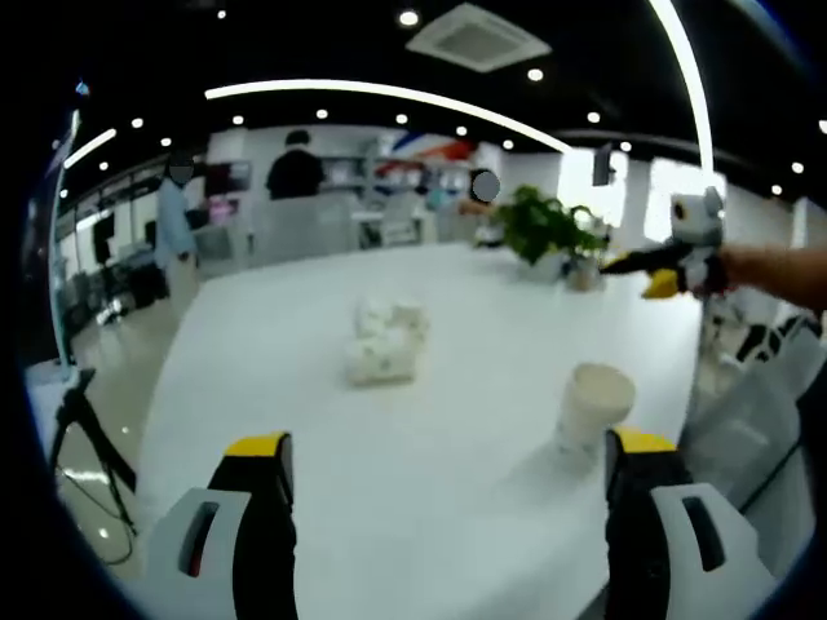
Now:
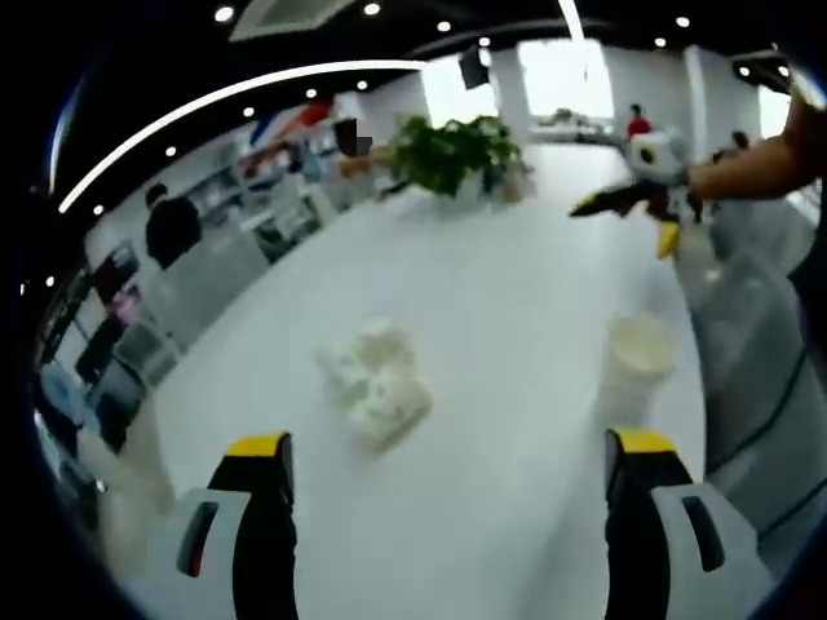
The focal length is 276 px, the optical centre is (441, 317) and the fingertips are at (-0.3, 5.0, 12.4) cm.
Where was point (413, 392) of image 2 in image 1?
[405, 356]
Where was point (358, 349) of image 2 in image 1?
[387, 314]
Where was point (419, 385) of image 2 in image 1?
[413, 353]
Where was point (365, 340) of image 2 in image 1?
[394, 309]
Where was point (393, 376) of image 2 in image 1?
[400, 338]
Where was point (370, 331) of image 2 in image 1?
[402, 303]
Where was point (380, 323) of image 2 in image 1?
[413, 303]
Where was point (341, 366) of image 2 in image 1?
[367, 317]
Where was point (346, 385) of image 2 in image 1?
[363, 329]
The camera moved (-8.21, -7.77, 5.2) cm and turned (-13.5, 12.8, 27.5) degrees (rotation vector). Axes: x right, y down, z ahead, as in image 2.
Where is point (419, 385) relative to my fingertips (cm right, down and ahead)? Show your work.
Same point in image 1: (413, 353)
Lens distortion: small
With the camera's turn undone = (413, 353) rotated by (13.5, -12.8, -27.5) degrees = (356, 314)
Parallax in y = 314 − 385 = -71 px
Pixels from centre = 314 − 317 = -3 px
Depth = (focal length × move down − pixels from centre × move ahead) / parallax = (276 × (-7.77) − (-3) × 5.2) / (-71) = (-2144.52 − (-15.6)) / (-71) = -2128.92 / (-71) = 30.0 cm
Right of the camera ≈ -2.5 cm
Down from the camera ≈ 7.5 cm
From the fingertips = (right, down, depth) − fingertips = (-2.5, 7.5, 30.0) − (-0.3, 5.0, 12.4) = (-2.2, 2.5, 17.6) cm
Between the fingers? no
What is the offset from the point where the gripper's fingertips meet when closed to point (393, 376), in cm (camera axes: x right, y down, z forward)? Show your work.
Same point in image 1: (400, 338)
Lens distortion: small
With the camera's turn undone = (400, 338) rotated by (13.5, -12.8, -27.5) degrees = (335, 307)
Parallax in y = 307 − 376 = -69 px
Pixels from centre = 307 − 317 = -10 px
Depth = (focal length × move down − pixels from centre × move ahead) / parallax = (276 × (-7.77) − (-10) × 5.2) / (-69) = (-2144.52 − (-52)) / (-69) = -2092.52 / (-69) = 30.3 cm
Right of the camera ≈ -5.4 cm
Down from the camera ≈ 6.6 cm
From the fingertips = (right, down, depth) − fingertips = (-5.4, 6.6, 30.3) − (-0.3, 5.0, 12.4) = (-5.1, 1.6, 17.9) cm
Between the fingers? no
